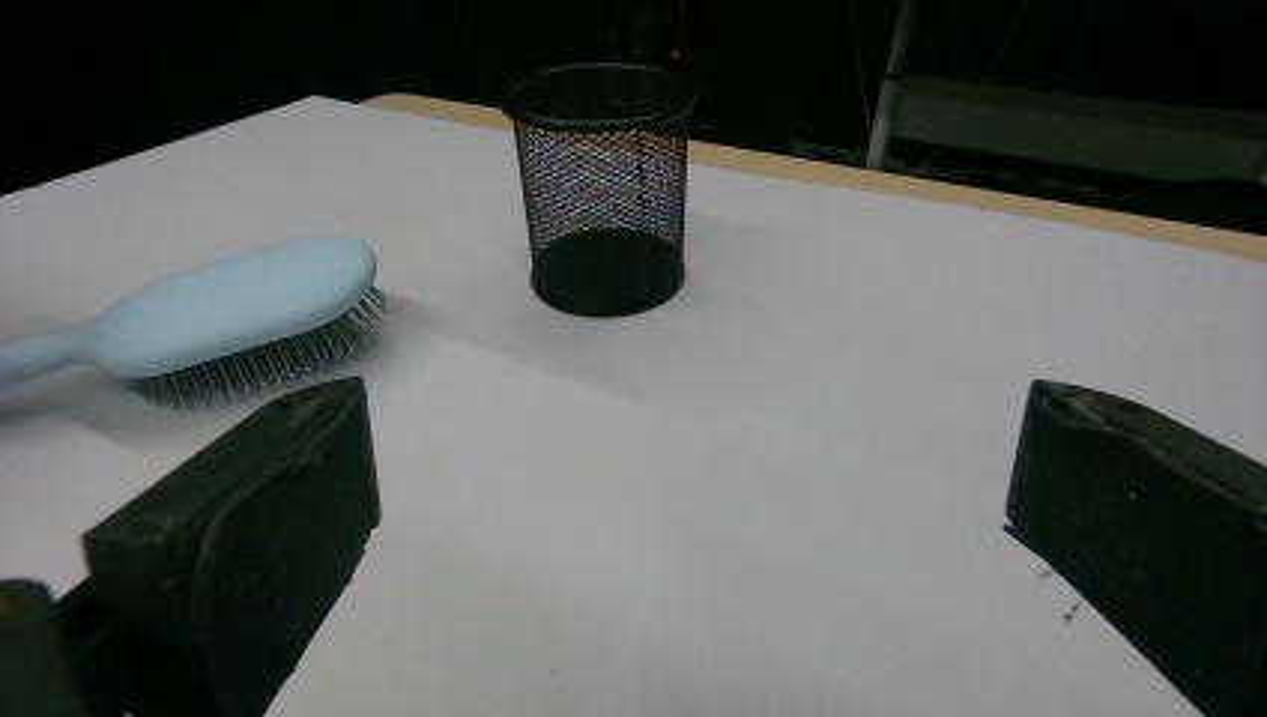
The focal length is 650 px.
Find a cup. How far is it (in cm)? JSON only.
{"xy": [605, 132], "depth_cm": 26.3}
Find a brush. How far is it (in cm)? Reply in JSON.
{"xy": [240, 324], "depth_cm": 26.9}
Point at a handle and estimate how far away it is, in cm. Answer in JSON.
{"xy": [34, 357], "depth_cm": 25.6}
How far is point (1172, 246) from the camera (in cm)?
36.3
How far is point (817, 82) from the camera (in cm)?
191.8
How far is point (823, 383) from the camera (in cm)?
28.0
